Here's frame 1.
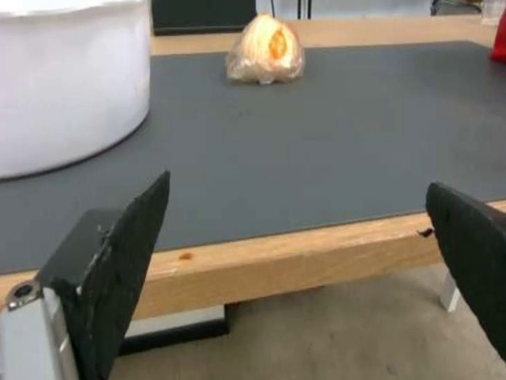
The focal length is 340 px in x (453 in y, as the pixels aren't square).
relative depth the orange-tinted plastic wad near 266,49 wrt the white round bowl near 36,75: 17.2 centimetres
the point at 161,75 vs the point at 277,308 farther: the point at 277,308
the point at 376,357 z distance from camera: 107.6 centimetres
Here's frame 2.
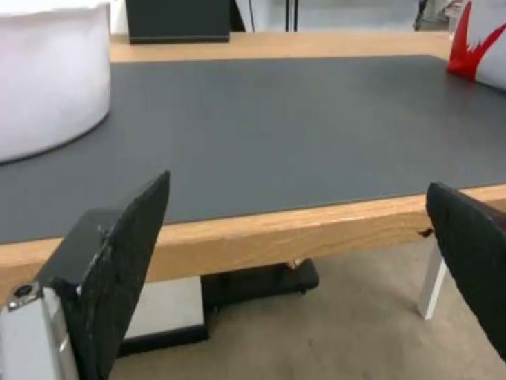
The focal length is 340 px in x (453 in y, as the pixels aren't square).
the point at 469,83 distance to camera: 51.1 centimetres
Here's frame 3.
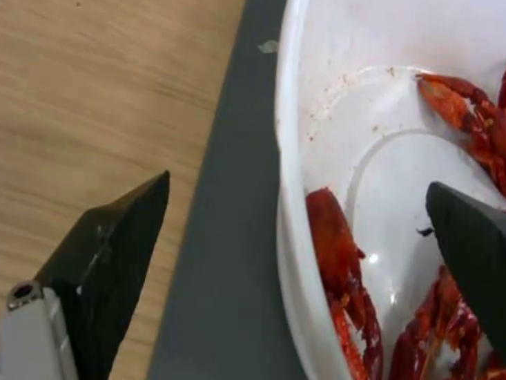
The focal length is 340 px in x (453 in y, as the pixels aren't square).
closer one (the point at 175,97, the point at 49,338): the point at 49,338
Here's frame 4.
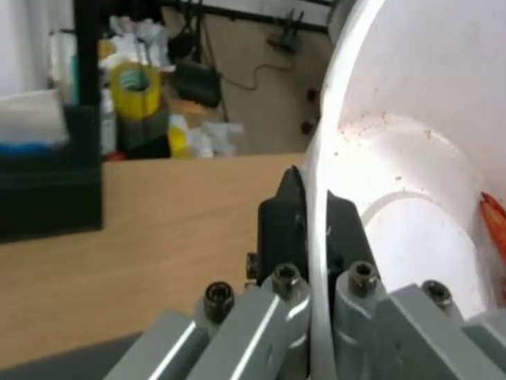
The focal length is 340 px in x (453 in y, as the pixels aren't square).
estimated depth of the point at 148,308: 50.2 centimetres
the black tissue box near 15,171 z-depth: 45.7 centimetres
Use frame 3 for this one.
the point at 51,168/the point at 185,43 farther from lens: the point at 185,43
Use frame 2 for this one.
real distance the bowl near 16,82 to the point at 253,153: 20.2 centimetres
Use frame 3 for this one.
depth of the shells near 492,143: 20.3 centimetres
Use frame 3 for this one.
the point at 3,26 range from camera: 20.7 centimetres
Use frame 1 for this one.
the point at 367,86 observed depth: 43.1 centimetres
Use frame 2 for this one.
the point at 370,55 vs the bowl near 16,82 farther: the point at 370,55
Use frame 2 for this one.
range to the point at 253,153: 32.5 centimetres
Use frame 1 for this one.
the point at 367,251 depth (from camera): 22.4 centimetres
